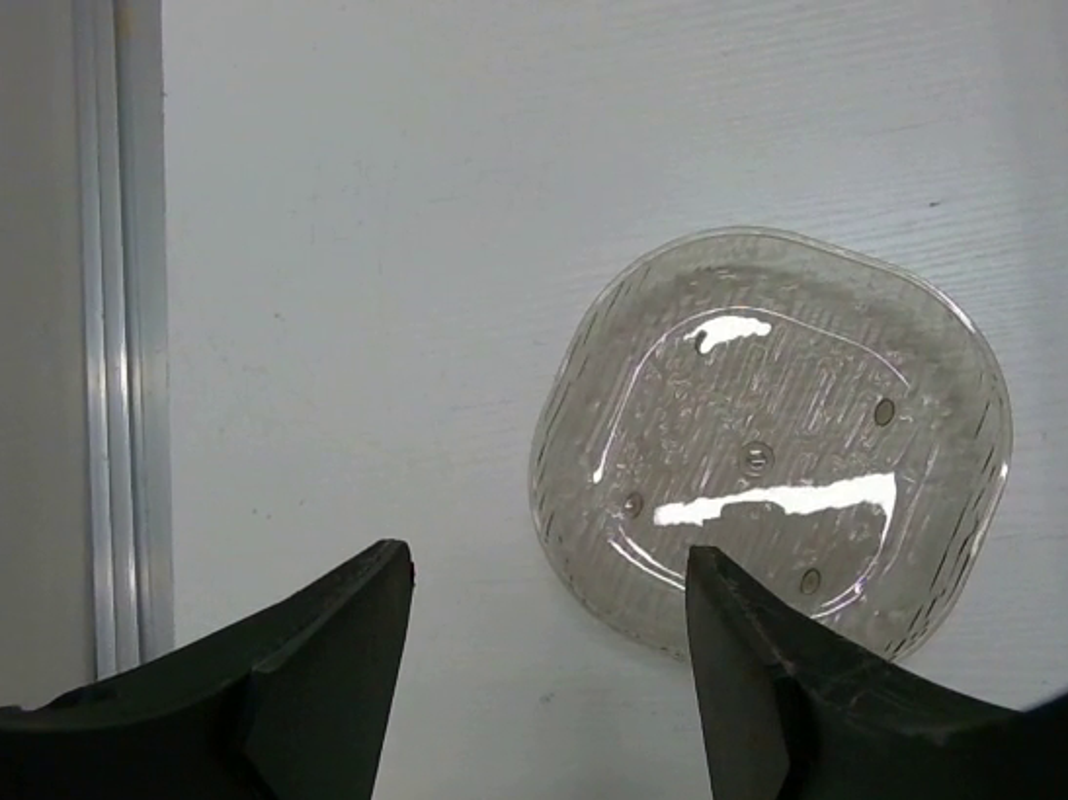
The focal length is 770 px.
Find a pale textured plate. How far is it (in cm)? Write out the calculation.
Position in the image: (770, 399)
Edges: (561, 370), (981, 540)
Span in pixels = √((981 − 561)² + (540 − 370)²) = 453 px
True span ≈ 15.0 cm
Distance = focal length × true span ÷ span in pixels = 770 × 15.0 ÷ 453 = 25.5 cm
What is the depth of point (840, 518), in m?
0.26
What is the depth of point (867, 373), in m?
0.26
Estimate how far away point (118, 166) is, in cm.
35.2
